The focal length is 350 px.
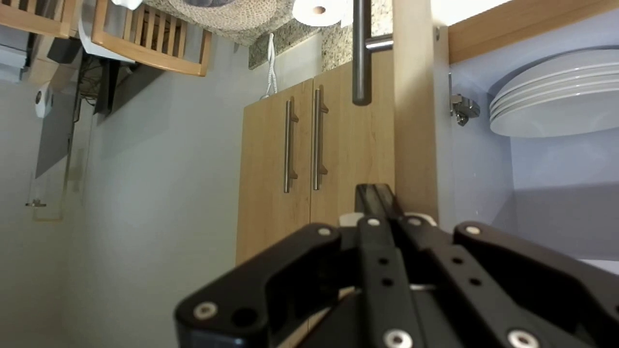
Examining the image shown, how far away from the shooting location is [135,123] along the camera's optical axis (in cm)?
274.4

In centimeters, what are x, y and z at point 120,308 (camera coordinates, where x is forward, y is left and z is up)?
(249.6, 134.3, -94.4)

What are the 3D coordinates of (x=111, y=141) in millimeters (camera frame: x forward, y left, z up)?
(3197, 1803, 299)

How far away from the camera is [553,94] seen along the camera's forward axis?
47.4 centimetres

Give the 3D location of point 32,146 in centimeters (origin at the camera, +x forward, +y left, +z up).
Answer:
(385.4, 302.8, 30.3)

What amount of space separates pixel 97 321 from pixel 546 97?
3373 mm

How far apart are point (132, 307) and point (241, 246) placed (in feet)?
6.276

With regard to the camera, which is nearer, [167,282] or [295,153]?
[295,153]

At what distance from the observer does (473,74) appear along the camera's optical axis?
57.4cm

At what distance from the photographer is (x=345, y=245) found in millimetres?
123

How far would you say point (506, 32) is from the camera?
49.3 cm

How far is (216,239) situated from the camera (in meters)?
1.676

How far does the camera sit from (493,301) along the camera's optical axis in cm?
8.0

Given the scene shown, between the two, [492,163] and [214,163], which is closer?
[492,163]

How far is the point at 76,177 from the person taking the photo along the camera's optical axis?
12.972 ft

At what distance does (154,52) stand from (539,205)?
1.536 metres

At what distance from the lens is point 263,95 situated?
1491 millimetres

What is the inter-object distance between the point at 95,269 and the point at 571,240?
11.452 ft

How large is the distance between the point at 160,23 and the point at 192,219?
0.963 m

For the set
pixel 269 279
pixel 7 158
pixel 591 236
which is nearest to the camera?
pixel 269 279

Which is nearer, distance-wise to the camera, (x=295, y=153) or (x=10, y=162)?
(x=295, y=153)

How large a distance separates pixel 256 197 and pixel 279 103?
23.2 cm

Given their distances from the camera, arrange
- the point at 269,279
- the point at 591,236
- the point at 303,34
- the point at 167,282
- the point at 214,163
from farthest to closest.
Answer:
the point at 167,282
the point at 214,163
the point at 303,34
the point at 591,236
the point at 269,279
